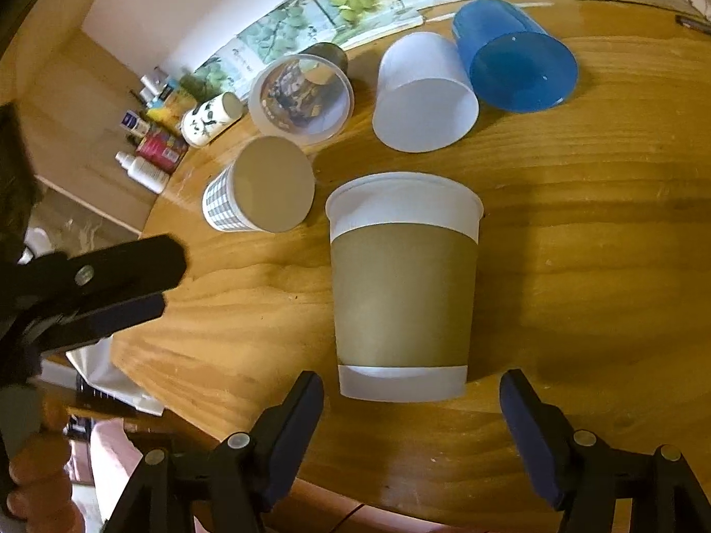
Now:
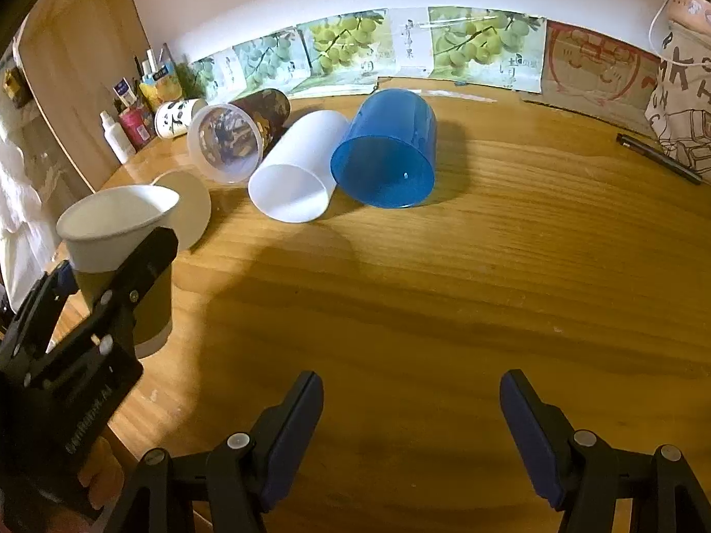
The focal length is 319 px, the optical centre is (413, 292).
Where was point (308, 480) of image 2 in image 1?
[588, 418]
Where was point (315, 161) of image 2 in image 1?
[452, 69]
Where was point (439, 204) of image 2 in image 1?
[579, 98]
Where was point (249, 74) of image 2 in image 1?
[265, 55]
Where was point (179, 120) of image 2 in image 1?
[212, 119]
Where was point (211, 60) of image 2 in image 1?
[217, 59]
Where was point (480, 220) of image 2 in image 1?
[624, 107]
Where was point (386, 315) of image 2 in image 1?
[597, 210]
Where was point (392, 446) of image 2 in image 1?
[660, 343]
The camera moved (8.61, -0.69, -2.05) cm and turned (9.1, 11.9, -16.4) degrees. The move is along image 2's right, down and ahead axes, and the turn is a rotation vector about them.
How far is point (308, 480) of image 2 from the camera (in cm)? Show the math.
Same point in image 1: (588, 418)
Lens distortion: too large to triangulate
Depth ≈ 13.8 cm
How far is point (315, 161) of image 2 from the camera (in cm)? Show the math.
Same point in image 1: (452, 69)
Lens distortion: too large to triangulate
Depth ≈ 19.2 cm
